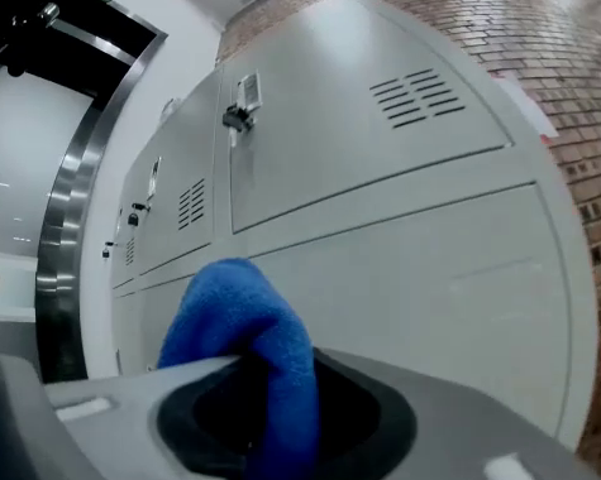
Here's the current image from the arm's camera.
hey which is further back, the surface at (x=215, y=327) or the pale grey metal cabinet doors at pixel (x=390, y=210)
The pale grey metal cabinet doors at pixel (x=390, y=210)
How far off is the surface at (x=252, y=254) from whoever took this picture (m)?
Approx. 0.174 meters
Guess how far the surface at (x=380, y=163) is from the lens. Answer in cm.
Approx. 13.6 centimeters
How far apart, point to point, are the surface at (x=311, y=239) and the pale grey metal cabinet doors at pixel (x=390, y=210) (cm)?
Approx. 6.1 centimeters
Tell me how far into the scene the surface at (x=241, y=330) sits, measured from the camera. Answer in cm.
Approx. 8.0 centimeters
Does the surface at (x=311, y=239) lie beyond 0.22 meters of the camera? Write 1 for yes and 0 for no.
0
